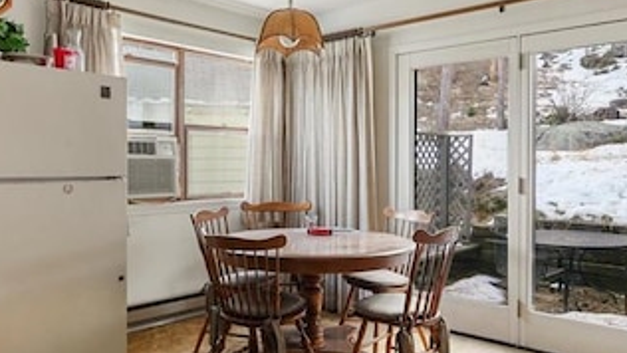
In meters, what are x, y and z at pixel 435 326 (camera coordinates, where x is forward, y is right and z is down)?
(2.77, 0.61, 0.75)

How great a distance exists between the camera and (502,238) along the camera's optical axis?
3670 millimetres

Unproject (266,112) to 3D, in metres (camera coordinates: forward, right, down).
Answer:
(4.46, -0.39, -0.53)

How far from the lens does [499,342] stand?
364 centimetres

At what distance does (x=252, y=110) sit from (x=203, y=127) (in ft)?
1.44

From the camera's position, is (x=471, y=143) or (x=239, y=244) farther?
(x=471, y=143)

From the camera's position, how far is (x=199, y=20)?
4.10m

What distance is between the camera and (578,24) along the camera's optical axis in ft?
10.9

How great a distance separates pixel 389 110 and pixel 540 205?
1275 mm

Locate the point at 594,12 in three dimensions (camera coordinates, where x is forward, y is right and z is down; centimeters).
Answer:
(327, 163, -96)

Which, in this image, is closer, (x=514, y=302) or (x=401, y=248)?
(x=401, y=248)

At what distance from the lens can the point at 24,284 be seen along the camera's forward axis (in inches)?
96.5

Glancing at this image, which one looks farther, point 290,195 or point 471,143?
point 290,195

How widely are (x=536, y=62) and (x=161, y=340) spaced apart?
119 inches

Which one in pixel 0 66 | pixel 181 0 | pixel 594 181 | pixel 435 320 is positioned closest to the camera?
pixel 0 66

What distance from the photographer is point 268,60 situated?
4463mm

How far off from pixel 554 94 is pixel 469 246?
1146 mm

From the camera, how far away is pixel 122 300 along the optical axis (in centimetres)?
285

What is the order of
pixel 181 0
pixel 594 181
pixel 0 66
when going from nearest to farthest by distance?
1. pixel 0 66
2. pixel 594 181
3. pixel 181 0

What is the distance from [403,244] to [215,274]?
1021 mm

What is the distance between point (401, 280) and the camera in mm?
3331

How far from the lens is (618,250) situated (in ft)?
10.7

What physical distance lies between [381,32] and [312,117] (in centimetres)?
86
